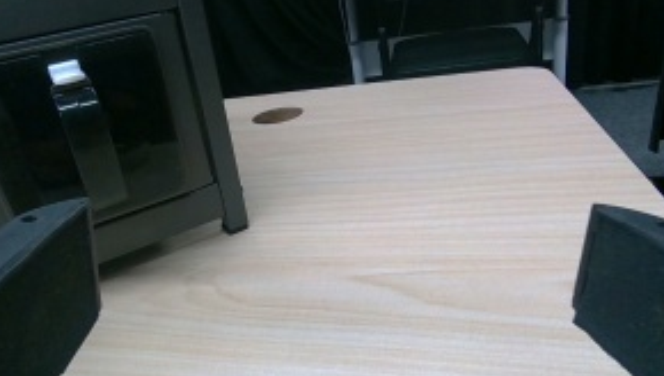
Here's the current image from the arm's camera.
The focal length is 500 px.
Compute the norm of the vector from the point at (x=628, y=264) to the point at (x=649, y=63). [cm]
256.3 centimeters.
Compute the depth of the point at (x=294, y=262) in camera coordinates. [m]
0.319 meters.
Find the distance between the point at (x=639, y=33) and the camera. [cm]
217.5 centimeters.
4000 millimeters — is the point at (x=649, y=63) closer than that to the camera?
Yes.
